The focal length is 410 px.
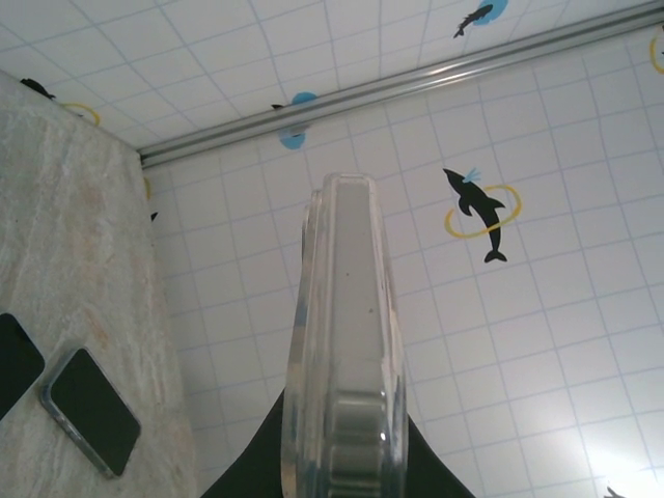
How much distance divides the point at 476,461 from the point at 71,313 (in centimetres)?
65.0

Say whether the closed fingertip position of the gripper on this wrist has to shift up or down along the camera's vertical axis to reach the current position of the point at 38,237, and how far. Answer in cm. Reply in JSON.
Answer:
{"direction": "up", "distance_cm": 4.8}

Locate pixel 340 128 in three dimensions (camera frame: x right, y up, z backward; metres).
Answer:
(0.018, 0.225, -0.745)

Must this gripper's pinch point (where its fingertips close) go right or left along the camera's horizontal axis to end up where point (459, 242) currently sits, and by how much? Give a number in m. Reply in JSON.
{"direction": "right", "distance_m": 0.223}

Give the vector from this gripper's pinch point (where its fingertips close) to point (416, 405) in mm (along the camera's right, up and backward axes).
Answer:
(146, -232, -601)

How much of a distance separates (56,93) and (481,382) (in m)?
0.776

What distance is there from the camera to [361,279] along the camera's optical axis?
0.072 meters

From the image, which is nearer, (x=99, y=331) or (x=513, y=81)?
(x=99, y=331)

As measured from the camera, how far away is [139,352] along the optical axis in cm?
56.7

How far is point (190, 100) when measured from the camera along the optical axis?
2.081ft

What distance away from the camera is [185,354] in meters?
0.739

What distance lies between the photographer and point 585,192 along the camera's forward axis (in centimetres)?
69.4

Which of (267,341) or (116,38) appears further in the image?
(267,341)

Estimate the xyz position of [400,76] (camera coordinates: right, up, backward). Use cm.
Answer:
(12.3, 30.7, -71.1)

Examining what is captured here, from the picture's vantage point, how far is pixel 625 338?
67.2 cm

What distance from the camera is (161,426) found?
57.3cm

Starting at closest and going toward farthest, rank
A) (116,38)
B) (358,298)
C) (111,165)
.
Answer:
(358,298) → (116,38) → (111,165)

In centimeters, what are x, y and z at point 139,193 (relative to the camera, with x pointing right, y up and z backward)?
(-32.1, 9.6, -67.9)

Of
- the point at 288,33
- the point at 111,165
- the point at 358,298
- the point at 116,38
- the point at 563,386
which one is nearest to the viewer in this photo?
the point at 358,298

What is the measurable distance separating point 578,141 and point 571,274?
0.759ft

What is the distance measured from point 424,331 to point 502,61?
0.486 metres

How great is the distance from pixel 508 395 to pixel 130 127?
0.777m

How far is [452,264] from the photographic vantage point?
70.8 centimetres

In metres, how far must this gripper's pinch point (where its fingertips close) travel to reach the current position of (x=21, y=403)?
0.412

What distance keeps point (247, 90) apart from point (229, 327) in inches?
16.05

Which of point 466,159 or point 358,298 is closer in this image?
point 358,298

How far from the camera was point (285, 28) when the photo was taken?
527 mm
